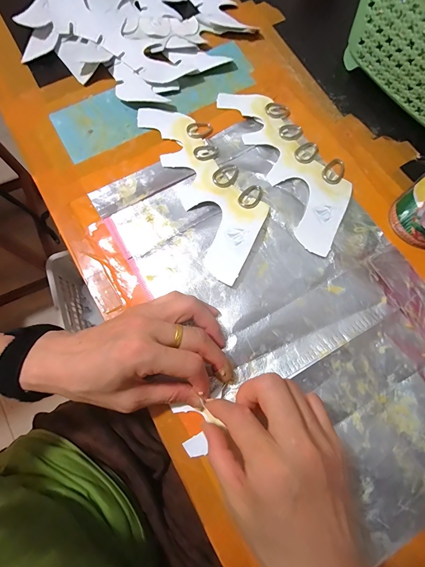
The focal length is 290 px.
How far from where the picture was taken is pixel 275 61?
1.146 ft

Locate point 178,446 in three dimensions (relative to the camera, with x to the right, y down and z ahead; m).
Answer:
(-0.029, 0.136, 0.239)

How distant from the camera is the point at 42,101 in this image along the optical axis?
32.3cm

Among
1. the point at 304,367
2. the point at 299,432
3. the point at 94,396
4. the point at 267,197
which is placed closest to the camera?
the point at 299,432

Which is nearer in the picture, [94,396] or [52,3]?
[94,396]

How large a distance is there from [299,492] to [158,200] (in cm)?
26.1

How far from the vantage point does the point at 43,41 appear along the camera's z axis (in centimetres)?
33.9

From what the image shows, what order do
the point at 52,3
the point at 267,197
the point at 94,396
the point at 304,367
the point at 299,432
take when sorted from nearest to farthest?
the point at 299,432 < the point at 94,396 < the point at 304,367 < the point at 267,197 < the point at 52,3

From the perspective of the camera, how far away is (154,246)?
282 millimetres

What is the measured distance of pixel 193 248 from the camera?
0.279 m

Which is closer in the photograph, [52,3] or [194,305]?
[194,305]

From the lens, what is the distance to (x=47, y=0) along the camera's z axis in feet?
1.083

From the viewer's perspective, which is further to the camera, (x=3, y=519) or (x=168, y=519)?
(x=168, y=519)

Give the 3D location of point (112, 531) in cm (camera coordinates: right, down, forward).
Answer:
(-10.7, 26.4, 30.5)

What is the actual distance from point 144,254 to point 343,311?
198 millimetres

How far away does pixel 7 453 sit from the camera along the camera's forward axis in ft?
1.188

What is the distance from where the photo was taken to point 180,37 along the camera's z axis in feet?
1.130

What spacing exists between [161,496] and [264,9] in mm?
632

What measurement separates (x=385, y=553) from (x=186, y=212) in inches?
13.01

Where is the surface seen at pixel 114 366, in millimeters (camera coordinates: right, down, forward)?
(-69, 58, 201)

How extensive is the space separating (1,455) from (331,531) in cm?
39.5

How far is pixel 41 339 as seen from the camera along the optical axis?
0.776 feet

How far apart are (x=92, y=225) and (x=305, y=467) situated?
26.5cm
